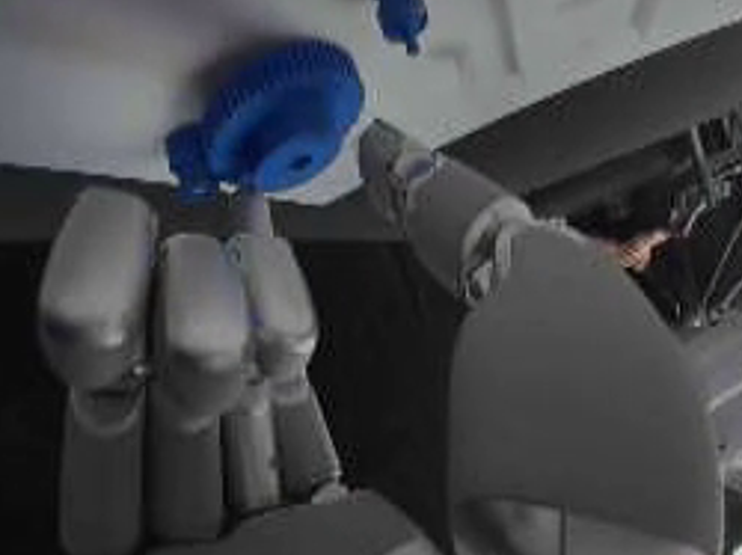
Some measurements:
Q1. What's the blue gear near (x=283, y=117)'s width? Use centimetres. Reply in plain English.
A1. About 4.1 centimetres, judging by the image.

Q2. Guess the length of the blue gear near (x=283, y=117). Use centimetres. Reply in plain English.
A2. That's around 7.4 centimetres.

